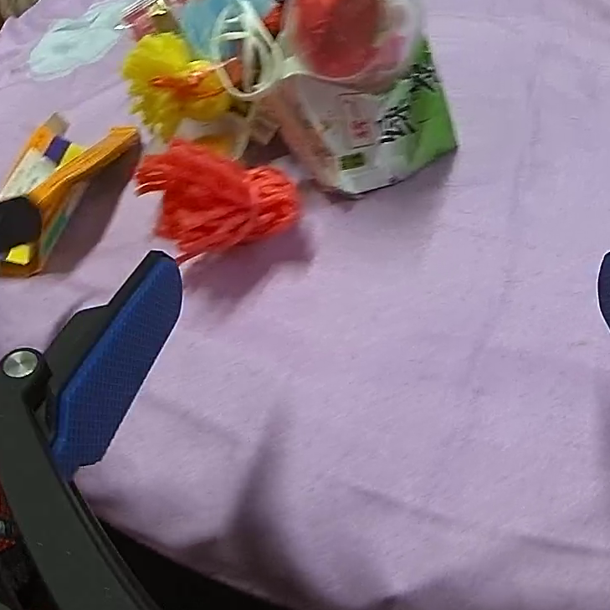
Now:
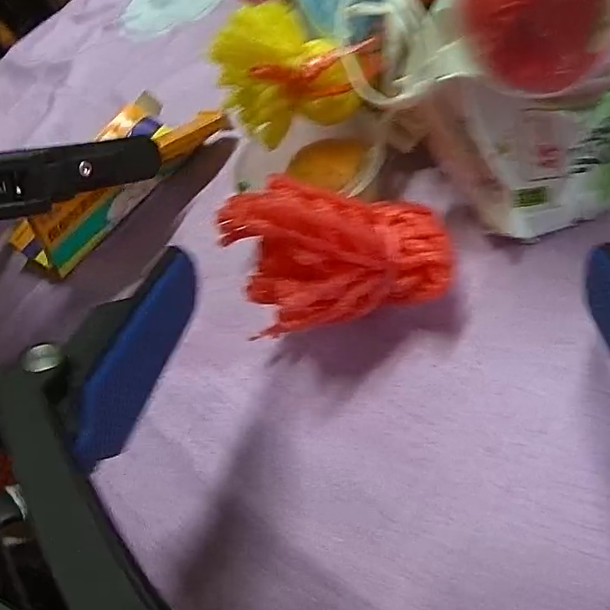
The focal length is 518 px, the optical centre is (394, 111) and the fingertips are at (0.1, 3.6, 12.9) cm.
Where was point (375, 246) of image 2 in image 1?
[242, 188]
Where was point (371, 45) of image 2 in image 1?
[235, 60]
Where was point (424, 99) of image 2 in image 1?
[271, 93]
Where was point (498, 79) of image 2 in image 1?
[317, 73]
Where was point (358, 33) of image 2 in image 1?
[226, 53]
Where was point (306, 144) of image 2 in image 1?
[192, 137]
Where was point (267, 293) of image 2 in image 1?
[170, 227]
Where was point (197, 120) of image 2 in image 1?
[109, 137]
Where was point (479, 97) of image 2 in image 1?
[307, 87]
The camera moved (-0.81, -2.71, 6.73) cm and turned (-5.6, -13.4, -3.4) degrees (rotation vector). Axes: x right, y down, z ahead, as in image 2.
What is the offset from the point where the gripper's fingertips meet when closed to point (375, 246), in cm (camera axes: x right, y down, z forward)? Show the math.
Same point in image 1: (242, 188)
Lens distortion: small
With the camera's turn undone = (242, 188) rotated by (5.6, 13.4, 3.4) degrees = (365, 129)
Parallax in y = 129 - 246 = -117 px
Pixels from centre = 129 - 111 = 18 px
Depth = (focal length * move down - pixels from centre * move ahead) / parallax = (518 * (-2.71) - 18 * 6.73) / (-117) = (-1403.78 - 121.14) / (-117) = -1524.92 / (-117) = 13.0 cm
Right of the camera = (x - centre x) * depth / focal length = (375 - 394) * 13.0 / 518 = -0.5 cm
Down from the camera = (y - centre y) * depth / focal length = (246 - 111) * 13.0 / 518 = 3.4 cm
From the fingertips = (right, down, depth) - fingertips = (-0.5, 3.4, 13.0) - (0.1, 3.6, 12.9) = (-0.6, -0.2, 0.1) cm
Between the fingers? yes
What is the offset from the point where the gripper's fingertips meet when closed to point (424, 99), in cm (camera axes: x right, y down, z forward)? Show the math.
Same point in image 1: (271, 93)
Lens distortion: small
With the camera's turn undone = (271, 93) rotated by (5.6, 13.4, 3.4) degrees = (397, 39)
Parallax in y = 39 - 99 = -60 px
Pixels from centre = 39 - 111 = -72 px
Depth = (focal length * move down - pixels from centre * move ahead) / parallax = (518 * (-2.71) - (-72) * 6.73) / (-60) = (-1403.78 - (-484.56)) / (-60) = -919.22 / (-60) = 15.3 cm
Right of the camera = (x - centre x) * depth / focal length = (424 - 394) * 15.3 / 518 = 0.9 cm
Down from the camera = (y - centre y) * depth / focal length = (99 - 111) * 15.3 / 518 = -0.4 cm
From the fingertips = (right, down, depth) - fingertips = (0.9, -0.4, 15.3) - (0.1, 3.6, 12.9) = (0.8, -4.0, 2.4) cm
Between the fingers? no
